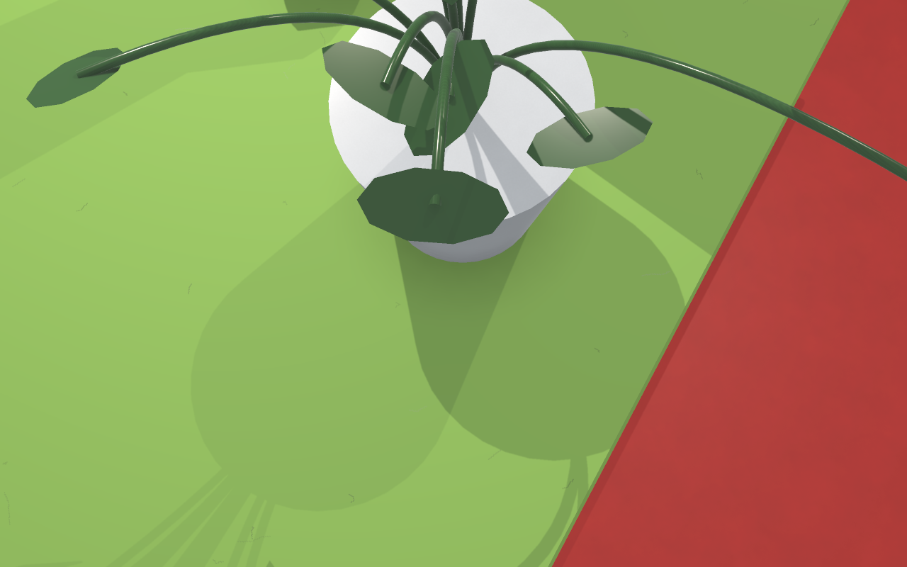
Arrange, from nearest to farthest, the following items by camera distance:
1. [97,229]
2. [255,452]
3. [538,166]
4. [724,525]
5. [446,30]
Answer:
1. [446,30]
2. [538,166]
3. [255,452]
4. [97,229]
5. [724,525]

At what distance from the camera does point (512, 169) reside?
510 millimetres

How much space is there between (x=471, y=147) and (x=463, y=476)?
196mm

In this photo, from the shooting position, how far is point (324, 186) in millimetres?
642

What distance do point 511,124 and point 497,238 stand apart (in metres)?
0.070

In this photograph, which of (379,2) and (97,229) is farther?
(97,229)

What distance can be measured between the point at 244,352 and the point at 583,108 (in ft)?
0.825

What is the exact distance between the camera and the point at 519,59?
1.732 feet

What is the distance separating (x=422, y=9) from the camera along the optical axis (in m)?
0.537

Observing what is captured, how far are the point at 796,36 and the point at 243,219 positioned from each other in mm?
380

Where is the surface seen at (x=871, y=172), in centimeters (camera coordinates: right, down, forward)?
(67.7, -17.9, 163.7)

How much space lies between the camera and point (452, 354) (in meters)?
0.610

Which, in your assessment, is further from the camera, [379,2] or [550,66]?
[550,66]

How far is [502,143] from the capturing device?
514 millimetres

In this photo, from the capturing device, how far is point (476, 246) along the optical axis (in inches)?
22.35

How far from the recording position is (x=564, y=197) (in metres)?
0.638

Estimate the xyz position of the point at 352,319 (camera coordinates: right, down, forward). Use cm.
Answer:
(-6.2, 2.2, 61.7)

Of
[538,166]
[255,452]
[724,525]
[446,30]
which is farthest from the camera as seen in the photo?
[724,525]

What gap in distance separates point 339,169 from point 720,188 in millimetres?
241

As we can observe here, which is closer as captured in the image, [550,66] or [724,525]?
[550,66]

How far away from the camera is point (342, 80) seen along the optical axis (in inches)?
13.50

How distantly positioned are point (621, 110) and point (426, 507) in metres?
0.290

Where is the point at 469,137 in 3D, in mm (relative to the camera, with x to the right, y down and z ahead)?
(8, -74, 515)
